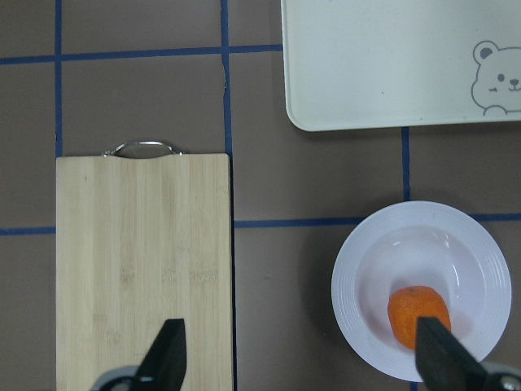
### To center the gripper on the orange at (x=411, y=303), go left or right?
right

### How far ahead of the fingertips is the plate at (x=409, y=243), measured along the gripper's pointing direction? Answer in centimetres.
33.9cm

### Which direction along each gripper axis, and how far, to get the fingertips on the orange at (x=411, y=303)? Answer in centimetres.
right 16.5cm, then down 10.4cm, then forward 28.6cm

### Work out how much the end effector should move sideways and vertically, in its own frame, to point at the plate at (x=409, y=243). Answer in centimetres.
right 18.0cm, then down 4.3cm

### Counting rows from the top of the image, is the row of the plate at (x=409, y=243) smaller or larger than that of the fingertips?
smaller

